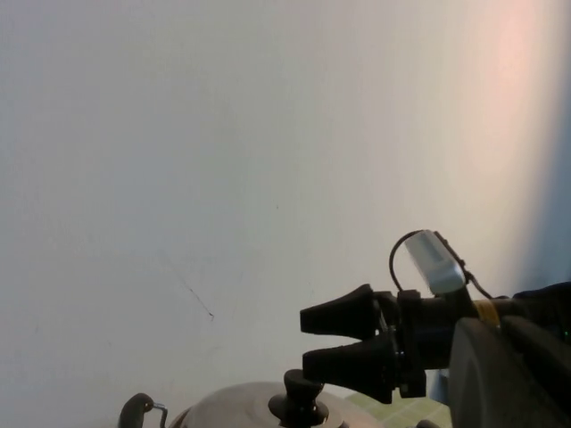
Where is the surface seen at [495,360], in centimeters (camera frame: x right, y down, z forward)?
(3.5, 2.3, 9.0)

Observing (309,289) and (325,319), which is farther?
(309,289)

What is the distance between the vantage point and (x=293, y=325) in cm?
82.5

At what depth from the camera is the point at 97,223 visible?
0.573 meters

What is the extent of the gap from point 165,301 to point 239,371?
0.596ft

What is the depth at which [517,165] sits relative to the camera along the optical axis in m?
1.199

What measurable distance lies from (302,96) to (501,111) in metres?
0.559

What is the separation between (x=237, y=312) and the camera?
741 mm

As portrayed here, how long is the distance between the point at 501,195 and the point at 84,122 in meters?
0.937

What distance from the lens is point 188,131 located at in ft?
2.038

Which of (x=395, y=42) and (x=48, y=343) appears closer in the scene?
(x=48, y=343)

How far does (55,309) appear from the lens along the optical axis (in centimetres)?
55.8

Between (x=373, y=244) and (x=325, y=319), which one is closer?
(x=325, y=319)

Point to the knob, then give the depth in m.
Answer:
(299,403), 0.518 m

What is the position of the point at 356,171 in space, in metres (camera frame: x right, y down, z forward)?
(0.116, -0.078, 0.843)

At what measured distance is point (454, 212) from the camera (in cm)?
107.4

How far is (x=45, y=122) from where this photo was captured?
51.2cm

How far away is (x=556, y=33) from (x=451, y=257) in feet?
3.247
